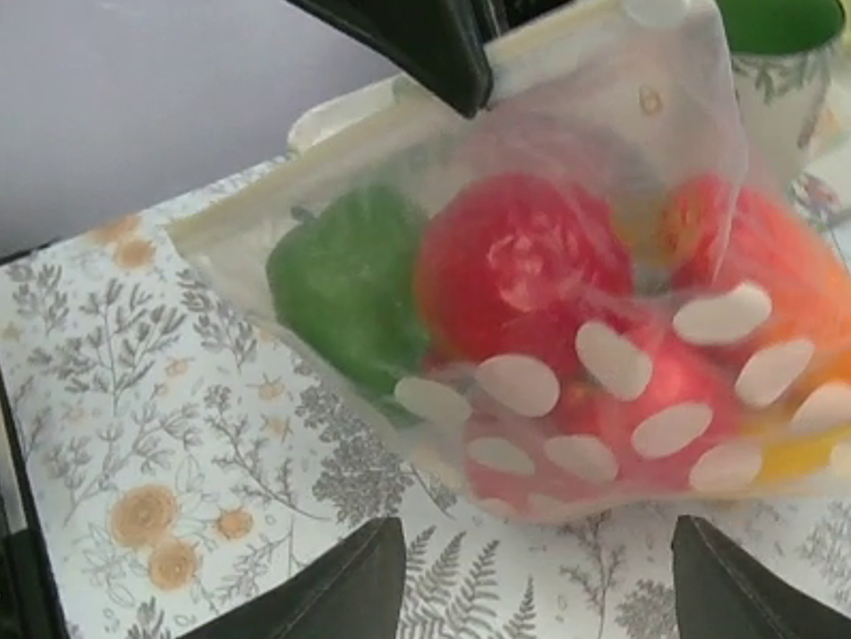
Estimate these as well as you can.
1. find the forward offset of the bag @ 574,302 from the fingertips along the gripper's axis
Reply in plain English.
Looking down the gripper's axis, the fingertips are behind the bag @ 574,302 by 102 millimeters.
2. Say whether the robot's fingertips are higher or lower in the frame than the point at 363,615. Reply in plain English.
In the frame, the robot's fingertips appear higher than the point at 363,615.
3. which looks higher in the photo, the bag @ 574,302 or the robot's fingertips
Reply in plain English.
In the photo, the bag @ 574,302 appears higher than the robot's fingertips.
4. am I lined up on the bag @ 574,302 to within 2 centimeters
No
